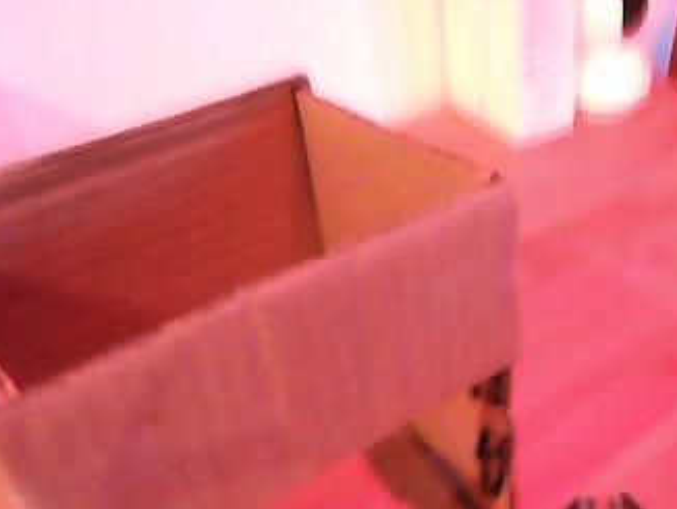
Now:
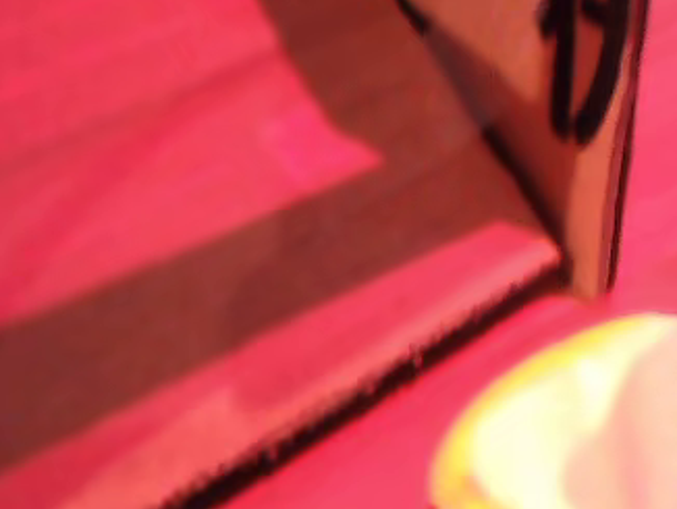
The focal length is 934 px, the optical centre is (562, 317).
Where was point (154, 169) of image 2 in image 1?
out of view
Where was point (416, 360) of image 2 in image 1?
out of view
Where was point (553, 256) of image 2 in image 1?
out of view
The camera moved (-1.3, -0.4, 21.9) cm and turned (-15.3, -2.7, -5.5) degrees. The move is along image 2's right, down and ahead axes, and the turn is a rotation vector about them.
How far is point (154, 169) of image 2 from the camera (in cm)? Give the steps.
Match in image 1: out of view, so can't triangulate
Depth by eye ≈ 17.3 cm
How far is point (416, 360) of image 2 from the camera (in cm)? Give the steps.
Match in image 1: out of view, so can't triangulate
Depth by eye ≈ 15.4 cm
